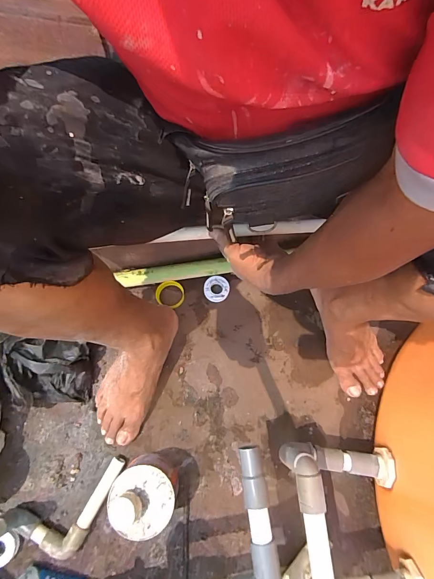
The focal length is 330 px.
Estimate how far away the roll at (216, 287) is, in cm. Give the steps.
Endpoints: (216, 275), (216, 303)
Physical size ≈ 5.9 cm
Size in the image = 303 − 275 = 28 px
Distance from the camera = focal length × physical size ÷ size in the image = 330 × 5.9 ÷ 28 = 69.5 cm
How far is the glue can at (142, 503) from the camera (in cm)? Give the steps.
Endpoints: (142, 455), (142, 541)
Physical size ≈ 14.0 cm
Size in the image = 541 − 455 = 86 px
Distance from the camera = focal length × physical size ÷ size in the image = 330 × 14.0 ÷ 86 = 53.7 cm
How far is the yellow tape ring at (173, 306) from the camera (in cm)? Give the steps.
Endpoints: (154, 294), (185, 295)
Physical size ≈ 6.2 cm
Size in the image = √((185 − 154)² + (295 − 294)²) = 31 px
Distance from the camera = focal length × physical size ÷ size in the image = 330 × 6.2 ÷ 31 = 66.0 cm
